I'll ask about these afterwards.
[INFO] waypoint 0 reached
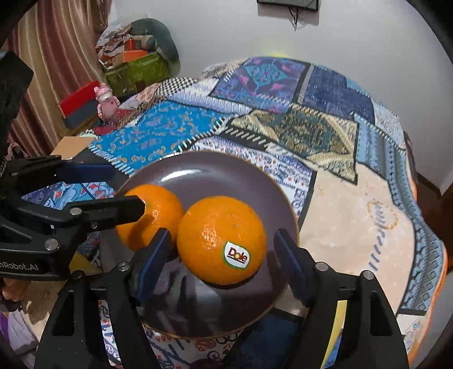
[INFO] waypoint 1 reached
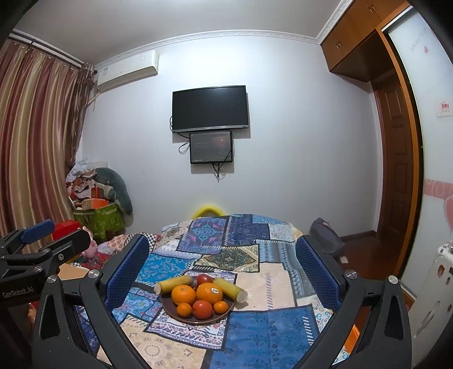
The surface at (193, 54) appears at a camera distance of 153 centimeters.
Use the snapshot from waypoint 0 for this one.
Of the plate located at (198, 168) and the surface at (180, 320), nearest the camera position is the surface at (180, 320).
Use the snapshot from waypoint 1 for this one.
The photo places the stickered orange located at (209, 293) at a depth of 37 centimeters.
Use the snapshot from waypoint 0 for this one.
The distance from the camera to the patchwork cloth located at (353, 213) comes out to 16 centimeters.
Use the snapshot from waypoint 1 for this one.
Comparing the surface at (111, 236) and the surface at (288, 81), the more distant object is the surface at (288, 81).
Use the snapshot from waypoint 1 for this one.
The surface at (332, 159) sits 158 centimeters from the camera.
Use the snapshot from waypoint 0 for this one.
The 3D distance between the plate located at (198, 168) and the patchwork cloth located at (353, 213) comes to 19 centimeters.
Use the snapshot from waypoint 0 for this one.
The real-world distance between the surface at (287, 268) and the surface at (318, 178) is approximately 17 centimeters.
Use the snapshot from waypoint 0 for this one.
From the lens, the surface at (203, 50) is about 111 centimeters away.
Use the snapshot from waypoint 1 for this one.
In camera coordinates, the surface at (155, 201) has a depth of 175 centimeters.
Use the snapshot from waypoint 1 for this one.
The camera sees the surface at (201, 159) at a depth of 159 centimeters.
